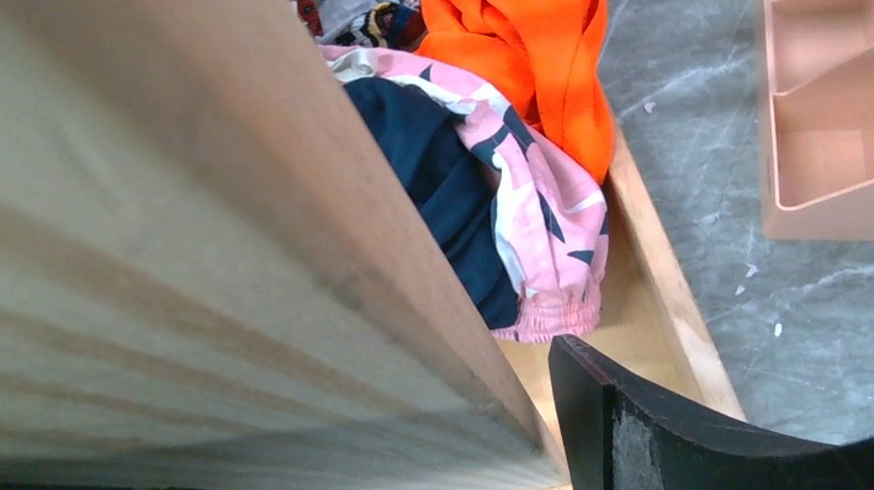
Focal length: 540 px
(1) In this wrist photo, which way must the wooden tray seen at column 641, row 267 be shifted sideways to sit at the horizontal centre?
Solution: Left.
(2) Horizontal direction for moving the peach organizer seen at column 845, row 28 to the orange garment seen at column 514, row 16? (left/right)
Solution: Left.
(3) On screen, must the peach organizer seen at column 845, row 28 move down or up to reach the wooden tray seen at column 641, row 267?
Solution: Down.
(4) In reach or out of reach: with a 260 millimeters straight-line reach from the fingertips, is the navy garment seen at column 434, row 164 within reach?
Solution: Yes.
